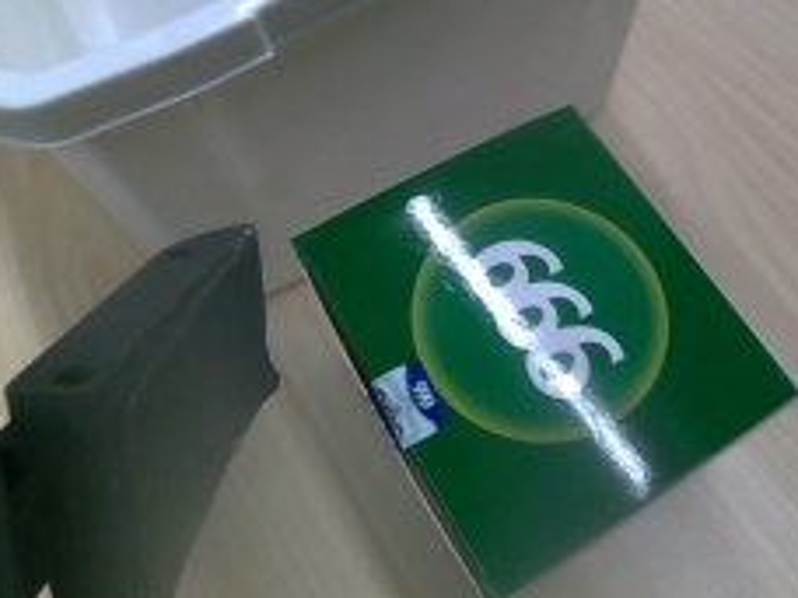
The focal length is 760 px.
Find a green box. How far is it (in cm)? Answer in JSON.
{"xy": [565, 368], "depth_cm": 15.3}
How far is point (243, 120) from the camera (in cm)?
16.0
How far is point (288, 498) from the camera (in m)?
0.213
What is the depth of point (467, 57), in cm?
18.8
